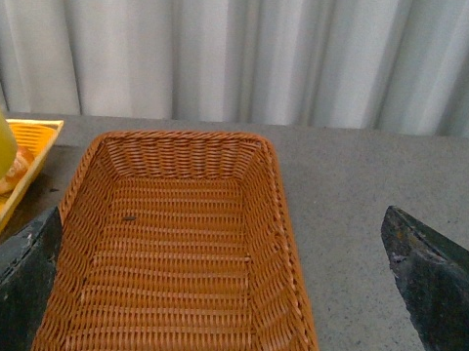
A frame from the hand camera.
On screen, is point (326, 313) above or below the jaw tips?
below

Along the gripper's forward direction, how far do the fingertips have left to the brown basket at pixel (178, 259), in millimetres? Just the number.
218

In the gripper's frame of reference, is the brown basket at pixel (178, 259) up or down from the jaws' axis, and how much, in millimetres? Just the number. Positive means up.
-265

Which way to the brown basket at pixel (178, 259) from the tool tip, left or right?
left

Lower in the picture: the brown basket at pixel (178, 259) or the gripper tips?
the brown basket at pixel (178, 259)

